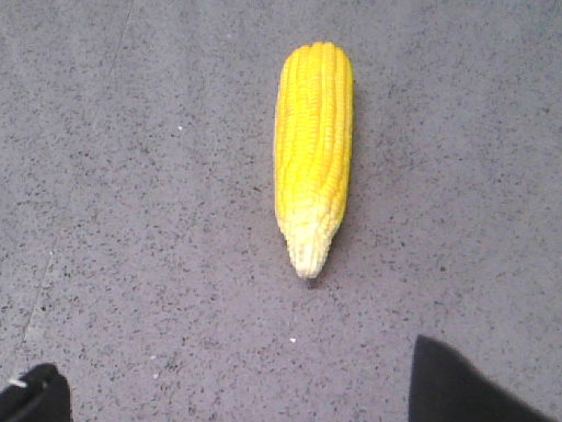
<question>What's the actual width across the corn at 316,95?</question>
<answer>The corn at 316,95: about 4.5 centimetres.</answer>
